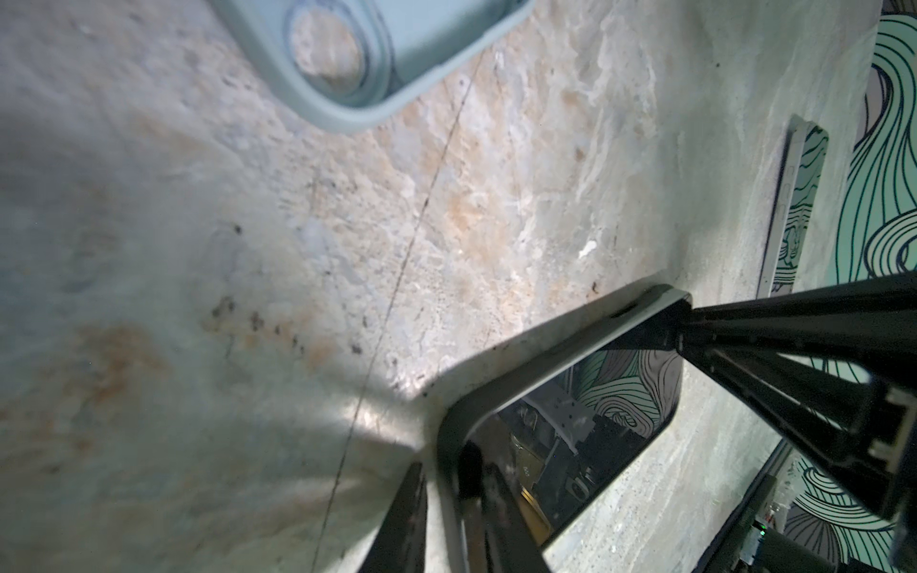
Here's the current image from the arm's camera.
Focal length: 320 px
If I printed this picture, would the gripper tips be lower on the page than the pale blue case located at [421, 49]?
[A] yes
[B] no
[A]
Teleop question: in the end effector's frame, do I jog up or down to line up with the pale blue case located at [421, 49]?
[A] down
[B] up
[B]
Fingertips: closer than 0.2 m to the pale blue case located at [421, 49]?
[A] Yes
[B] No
[A]
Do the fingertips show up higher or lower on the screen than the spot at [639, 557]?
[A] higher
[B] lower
[A]
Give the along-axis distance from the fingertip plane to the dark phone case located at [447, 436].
0.6 cm
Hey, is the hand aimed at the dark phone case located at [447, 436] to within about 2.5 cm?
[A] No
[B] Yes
[B]
